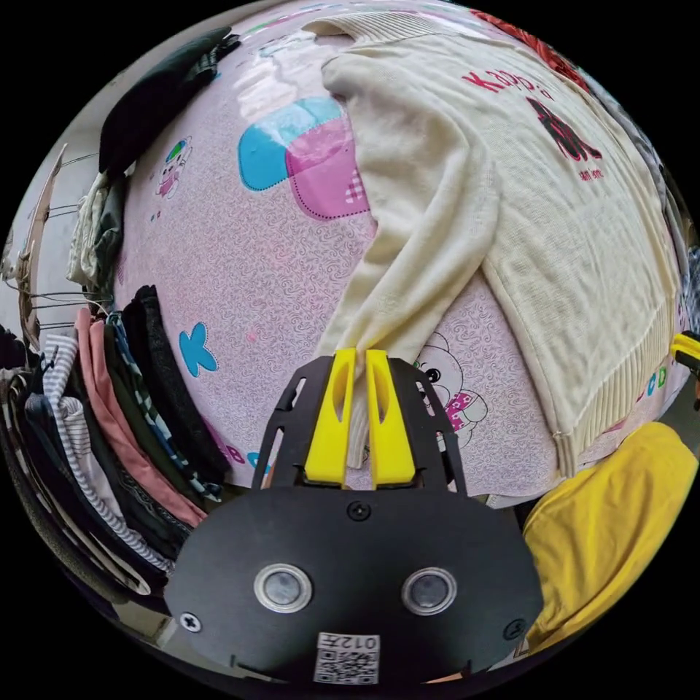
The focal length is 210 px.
Depth of the point at 249,421 from the viewer?
Options: 241 millimetres | 341 millimetres
341 millimetres
In this picture, how far from the camera is the point at 236,420?
Options: 343 millimetres | 654 millimetres
343 millimetres
Give the depth of the point at 219,415 relative to the camera.
Options: 177 millimetres | 349 millimetres
349 millimetres
